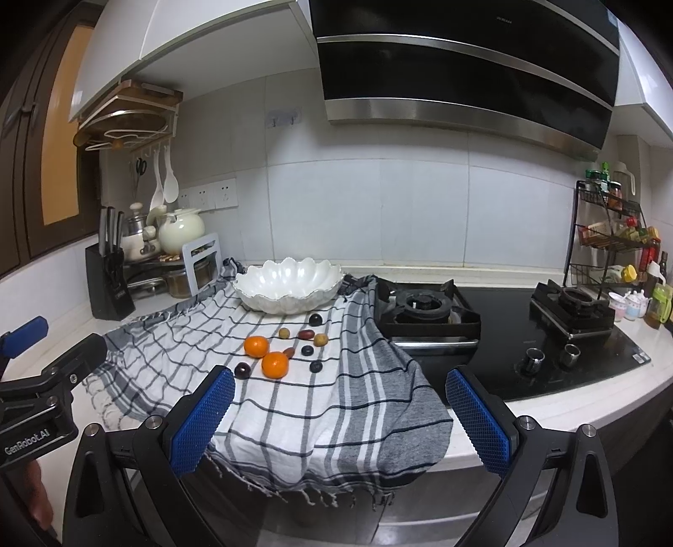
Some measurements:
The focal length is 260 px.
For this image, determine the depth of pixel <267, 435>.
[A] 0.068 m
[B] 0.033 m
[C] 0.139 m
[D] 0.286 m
[D]
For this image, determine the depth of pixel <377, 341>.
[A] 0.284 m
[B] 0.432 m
[B]
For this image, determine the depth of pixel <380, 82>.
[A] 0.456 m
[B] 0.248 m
[A]
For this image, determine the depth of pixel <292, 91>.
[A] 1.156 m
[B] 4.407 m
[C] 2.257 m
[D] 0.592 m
[D]
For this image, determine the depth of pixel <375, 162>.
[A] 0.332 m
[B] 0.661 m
[B]
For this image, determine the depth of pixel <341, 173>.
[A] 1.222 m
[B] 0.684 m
[B]
